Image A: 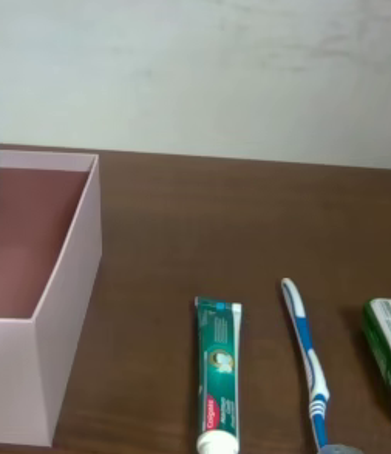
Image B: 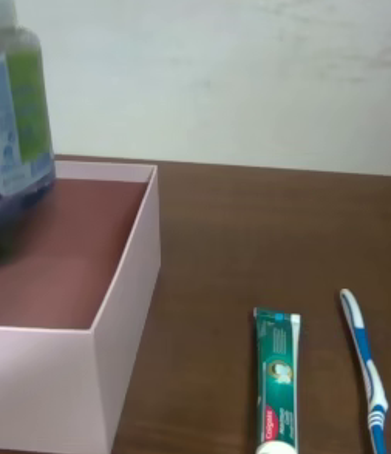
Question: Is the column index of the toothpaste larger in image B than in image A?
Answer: yes

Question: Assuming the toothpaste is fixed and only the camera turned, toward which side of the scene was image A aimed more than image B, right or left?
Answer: right

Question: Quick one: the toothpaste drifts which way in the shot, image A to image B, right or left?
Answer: right

